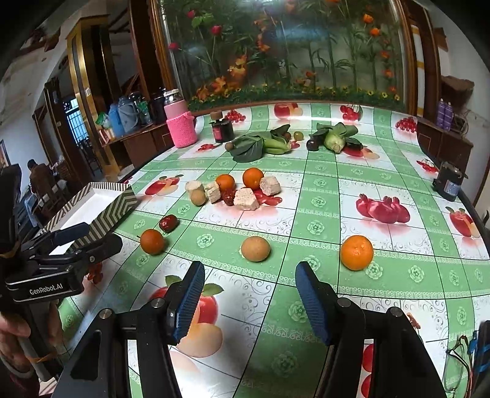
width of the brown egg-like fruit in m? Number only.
0.029

